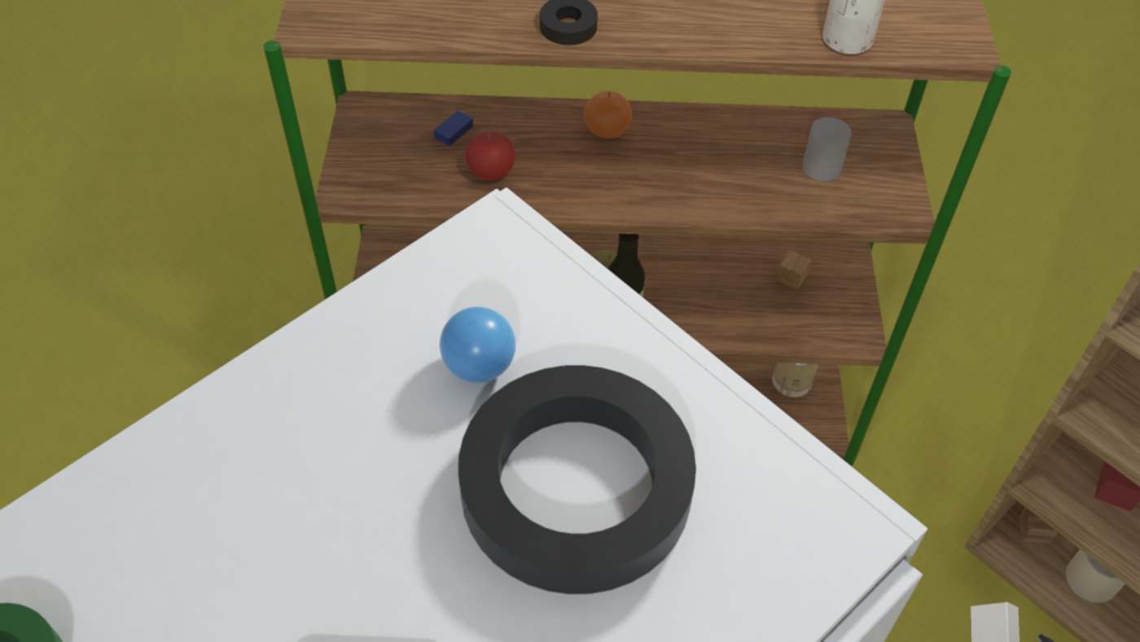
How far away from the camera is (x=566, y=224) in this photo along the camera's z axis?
5.429 feet

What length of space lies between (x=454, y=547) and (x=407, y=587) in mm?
29

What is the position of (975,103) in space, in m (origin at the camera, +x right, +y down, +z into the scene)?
(0.943, -0.507, 2.728)

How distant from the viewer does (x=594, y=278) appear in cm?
66.4

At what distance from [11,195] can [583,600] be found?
2332 millimetres

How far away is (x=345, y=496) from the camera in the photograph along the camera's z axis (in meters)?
0.58

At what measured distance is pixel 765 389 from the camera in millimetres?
2207

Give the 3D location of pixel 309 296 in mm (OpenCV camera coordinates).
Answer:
(-523, -48, 2350)

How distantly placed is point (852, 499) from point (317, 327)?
0.30 metres

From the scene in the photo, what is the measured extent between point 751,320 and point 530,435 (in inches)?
53.86

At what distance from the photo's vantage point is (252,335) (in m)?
2.29

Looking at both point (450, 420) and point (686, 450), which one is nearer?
point (686, 450)

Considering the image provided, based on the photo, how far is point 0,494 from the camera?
2.07 m

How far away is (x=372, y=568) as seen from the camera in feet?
1.82

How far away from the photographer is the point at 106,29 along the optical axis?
2.84m

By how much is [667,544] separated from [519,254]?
0.20 m

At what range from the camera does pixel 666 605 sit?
0.55 m

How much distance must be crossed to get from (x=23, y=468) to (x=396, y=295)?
5.637ft

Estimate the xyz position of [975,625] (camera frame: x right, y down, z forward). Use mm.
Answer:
(357, 268, 1033)
